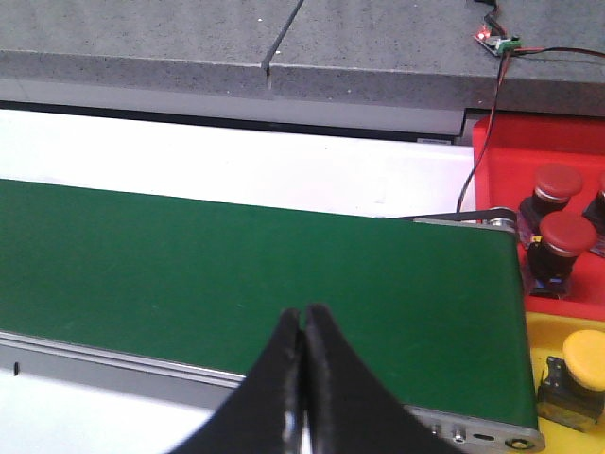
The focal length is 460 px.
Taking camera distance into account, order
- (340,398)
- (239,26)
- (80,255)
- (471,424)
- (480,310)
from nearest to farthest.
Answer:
(340,398) → (471,424) → (480,310) → (80,255) → (239,26)

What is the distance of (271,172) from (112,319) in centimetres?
25.9

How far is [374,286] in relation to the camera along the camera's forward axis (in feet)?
1.105

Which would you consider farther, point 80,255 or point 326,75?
point 326,75

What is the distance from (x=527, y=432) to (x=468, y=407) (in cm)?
3.2

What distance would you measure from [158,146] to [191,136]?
43 millimetres

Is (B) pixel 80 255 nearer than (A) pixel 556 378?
No

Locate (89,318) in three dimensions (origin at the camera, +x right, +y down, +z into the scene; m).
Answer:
(-0.151, 0.073, 0.337)

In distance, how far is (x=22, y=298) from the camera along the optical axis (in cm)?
35.5

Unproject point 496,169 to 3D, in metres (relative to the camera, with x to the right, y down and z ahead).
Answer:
(0.213, -0.050, 0.506)

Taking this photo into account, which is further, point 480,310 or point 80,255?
point 80,255

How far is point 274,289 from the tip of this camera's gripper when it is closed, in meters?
0.227

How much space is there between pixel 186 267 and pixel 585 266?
0.342 meters

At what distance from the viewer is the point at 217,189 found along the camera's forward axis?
52.6 centimetres

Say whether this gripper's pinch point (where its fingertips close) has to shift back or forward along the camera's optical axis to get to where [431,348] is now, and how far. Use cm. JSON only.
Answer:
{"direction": "forward", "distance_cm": 18.4}

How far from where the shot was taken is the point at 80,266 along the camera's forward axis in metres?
0.372

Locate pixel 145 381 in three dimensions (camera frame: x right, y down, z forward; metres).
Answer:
(-0.124, 0.132, 0.375)

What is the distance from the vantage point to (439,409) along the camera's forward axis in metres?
0.273

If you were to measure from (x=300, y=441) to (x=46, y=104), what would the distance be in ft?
2.322

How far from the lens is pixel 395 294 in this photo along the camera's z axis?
330 mm

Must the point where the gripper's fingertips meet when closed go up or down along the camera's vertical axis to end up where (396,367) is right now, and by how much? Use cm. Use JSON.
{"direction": "down", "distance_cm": 6.3}

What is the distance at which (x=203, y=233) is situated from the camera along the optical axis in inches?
15.16

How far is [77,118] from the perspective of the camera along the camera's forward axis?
0.643 meters

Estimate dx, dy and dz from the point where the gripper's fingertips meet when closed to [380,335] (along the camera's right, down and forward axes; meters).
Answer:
(0.051, 0.047, 0.193)

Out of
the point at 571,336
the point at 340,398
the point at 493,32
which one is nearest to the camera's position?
the point at 340,398

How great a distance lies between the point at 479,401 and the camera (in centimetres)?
27.5

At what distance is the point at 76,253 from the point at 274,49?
1.015 ft
